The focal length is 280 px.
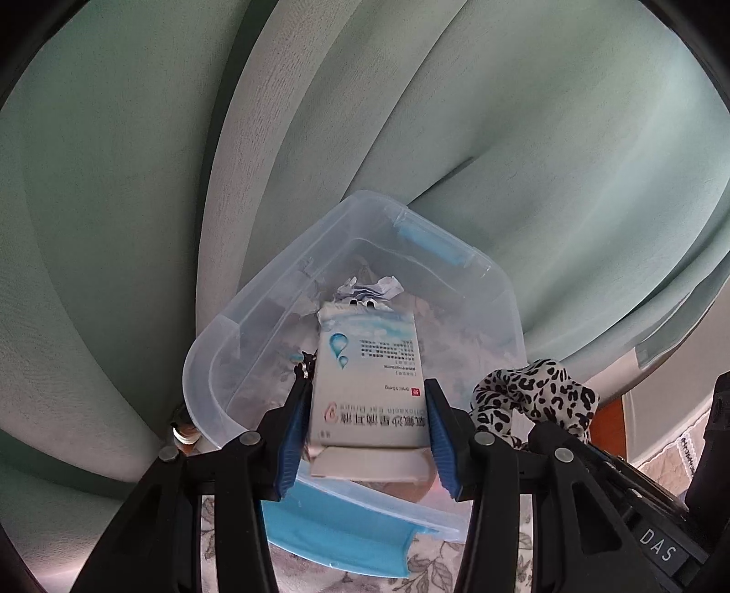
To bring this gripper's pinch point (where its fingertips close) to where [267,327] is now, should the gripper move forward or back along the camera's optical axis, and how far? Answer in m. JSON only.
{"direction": "forward", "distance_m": 0.045}

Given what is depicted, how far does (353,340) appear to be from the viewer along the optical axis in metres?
0.113

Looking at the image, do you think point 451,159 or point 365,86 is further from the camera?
point 451,159

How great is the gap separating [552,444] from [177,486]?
114mm

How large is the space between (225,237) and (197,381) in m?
0.114

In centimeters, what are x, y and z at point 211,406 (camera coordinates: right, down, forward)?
(-6.3, 3.9, 9.9)

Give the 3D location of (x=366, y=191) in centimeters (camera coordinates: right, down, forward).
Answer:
(0.3, -13.8, 29.7)

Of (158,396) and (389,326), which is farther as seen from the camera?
(158,396)

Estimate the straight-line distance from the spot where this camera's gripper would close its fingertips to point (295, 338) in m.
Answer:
0.130

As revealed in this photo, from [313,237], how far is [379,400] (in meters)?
0.146

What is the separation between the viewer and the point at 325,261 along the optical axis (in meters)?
0.272

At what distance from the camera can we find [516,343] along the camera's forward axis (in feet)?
0.717

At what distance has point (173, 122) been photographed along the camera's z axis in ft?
0.388

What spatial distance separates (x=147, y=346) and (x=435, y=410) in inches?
11.61

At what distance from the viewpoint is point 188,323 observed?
0.284m

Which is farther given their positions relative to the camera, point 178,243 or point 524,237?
point 524,237

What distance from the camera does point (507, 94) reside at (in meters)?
0.205

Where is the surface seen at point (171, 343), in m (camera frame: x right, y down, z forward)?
(-0.227, 0.036, 0.272)

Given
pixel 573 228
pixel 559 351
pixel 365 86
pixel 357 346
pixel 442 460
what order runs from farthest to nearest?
pixel 559 351, pixel 573 228, pixel 365 86, pixel 357 346, pixel 442 460

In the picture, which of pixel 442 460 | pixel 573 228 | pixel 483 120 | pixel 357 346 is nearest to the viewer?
pixel 442 460

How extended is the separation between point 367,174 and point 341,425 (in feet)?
0.916

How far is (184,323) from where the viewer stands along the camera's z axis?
276mm

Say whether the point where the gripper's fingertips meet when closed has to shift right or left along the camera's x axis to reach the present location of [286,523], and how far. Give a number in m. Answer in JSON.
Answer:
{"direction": "left", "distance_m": 0.037}

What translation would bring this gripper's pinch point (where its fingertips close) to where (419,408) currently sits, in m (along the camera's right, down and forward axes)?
(0.022, 0.002, -0.029)

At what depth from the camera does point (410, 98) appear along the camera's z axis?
0.219 meters

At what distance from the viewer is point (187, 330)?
0.954 feet

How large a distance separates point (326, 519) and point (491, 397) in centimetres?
10.8
